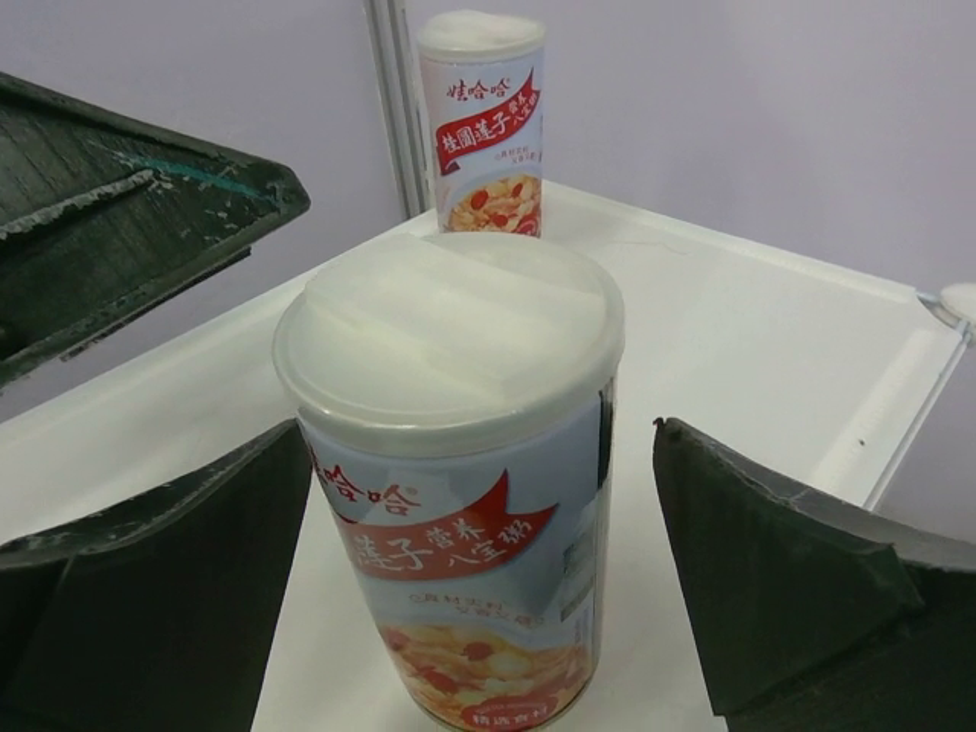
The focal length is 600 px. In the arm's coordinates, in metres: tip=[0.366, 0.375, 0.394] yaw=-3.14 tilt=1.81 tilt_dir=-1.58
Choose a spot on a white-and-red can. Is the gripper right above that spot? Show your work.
White-and-red can: pixel (479, 57)
Going straight down, the gripper lands at: (480, 435)
Error right in the image ~ 0.001 m
Error up in the image ~ 0.206 m
Image right, in the arm's axes = (cos(yaw), sin(yaw)) = (cos(-3.14), sin(-3.14)) = (-1.000, -0.002)
Image up, in the arm's axes = (-sin(yaw), cos(yaw)) = (0.002, -1.000)
Move = error right * image right + error up * image up = 0.001 * (-1.000, -0.002) + 0.206 * (0.002, -1.000) = (-0.001, -0.206) m
Goal = tip + move = (0.366, 0.375) + (-0.001, -0.206) = (0.365, 0.169) m
Distance to move = sqrt((-0.001)**2 + (-0.206)**2) = 0.206 m
Lined up (within 0.02 m)? 0.206 >= 0.02, so no
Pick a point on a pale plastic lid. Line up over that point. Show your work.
Pale plastic lid: pixel (446, 343)
Going straight down, the gripper lands at: (480, 435)
Error right in the image ~ -0.002 m
Error up in the image ~ -0.025 m, after correcting for the viewing angle (in raw pixels, the point is above the landing spot)
Image right, in the arm's axes = (cos(yaw), sin(yaw)) = (cos(-3.14), sin(-3.14)) = (-1.000, -0.002)
Image up, in the arm's axes = (-sin(yaw), cos(yaw)) = (0.002, -1.000)
Move = error right * image right + error up * image up = -0.002 * (-1.000, -0.002) + (-0.025) * (0.002, -1.000) = (0.002, 0.025) m
Goal = tip + move = (0.366, 0.375) + (0.002, 0.025) = (0.368, 0.400) m
Distance to move = sqrt(0.002**2 + 0.025**2) = 0.025 m
Lined up before the move (within 0.02 m)? 0.025 >= 0.02, so no
